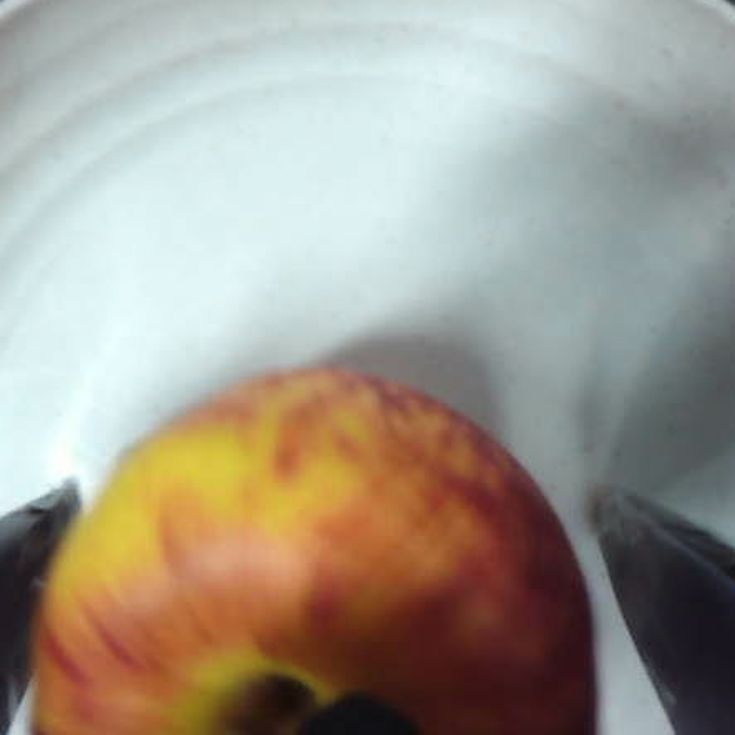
Say the plate at (554, 198) is blown rightward. Does it drift toward the middle or the edge of the image?
A) the middle B) the edge
Answer: B) the edge
If the two vertical halves of the frame changed places, would the part of the plate at (554, 198) be found to the right of the centre line?
A) no B) yes
Answer: A) no
